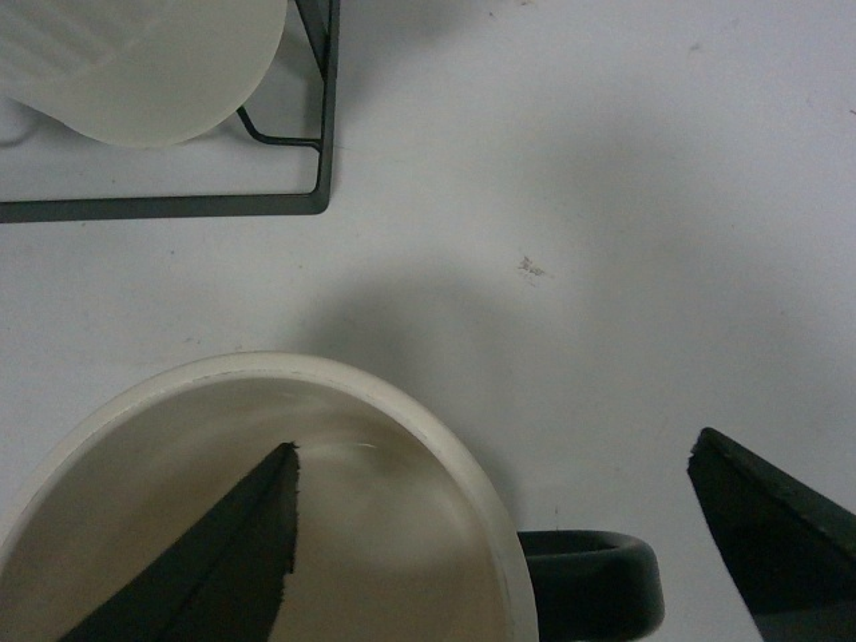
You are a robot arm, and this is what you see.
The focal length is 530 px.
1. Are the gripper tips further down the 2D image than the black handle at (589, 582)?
No.
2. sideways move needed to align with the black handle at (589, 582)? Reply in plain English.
The left/right displacement of the black handle at (589, 582) relative to the tool tip is 2.2 centimeters to the right.
